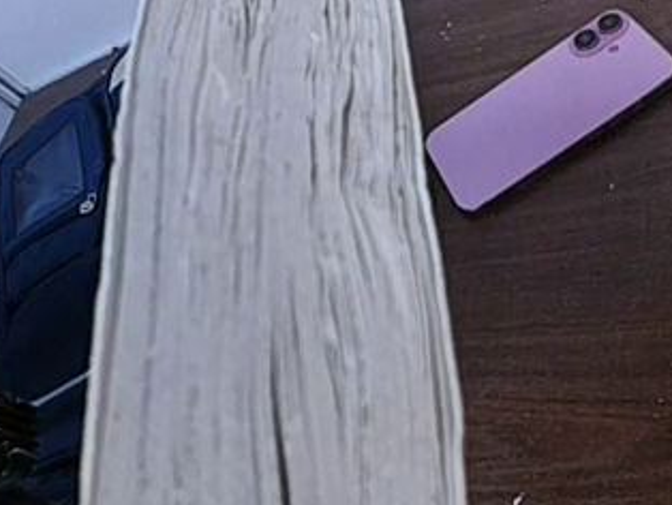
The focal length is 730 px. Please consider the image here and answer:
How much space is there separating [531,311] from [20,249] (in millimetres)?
388

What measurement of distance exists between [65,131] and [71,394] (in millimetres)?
256

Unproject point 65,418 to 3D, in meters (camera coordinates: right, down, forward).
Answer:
(-0.159, 0.098, 0.400)

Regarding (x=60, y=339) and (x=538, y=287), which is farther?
(x=60, y=339)

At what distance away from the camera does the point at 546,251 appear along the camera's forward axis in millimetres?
352

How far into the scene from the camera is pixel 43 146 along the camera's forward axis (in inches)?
22.72

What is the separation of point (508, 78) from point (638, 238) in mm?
142

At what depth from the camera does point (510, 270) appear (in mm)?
360

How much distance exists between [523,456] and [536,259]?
0.099 m

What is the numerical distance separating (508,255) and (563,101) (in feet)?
0.308

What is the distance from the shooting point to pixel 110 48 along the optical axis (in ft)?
2.708

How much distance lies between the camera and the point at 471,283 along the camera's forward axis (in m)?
0.368

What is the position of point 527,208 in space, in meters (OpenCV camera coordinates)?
(0.100, -0.023, 0.371)

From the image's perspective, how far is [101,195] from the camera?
50.9 cm

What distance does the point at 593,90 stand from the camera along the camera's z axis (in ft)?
1.228

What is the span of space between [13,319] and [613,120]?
0.427m

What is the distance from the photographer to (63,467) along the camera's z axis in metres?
0.376

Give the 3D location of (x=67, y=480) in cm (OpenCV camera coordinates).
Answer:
(-14.7, 12.7, 37.0)

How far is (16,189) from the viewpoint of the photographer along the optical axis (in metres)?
0.576
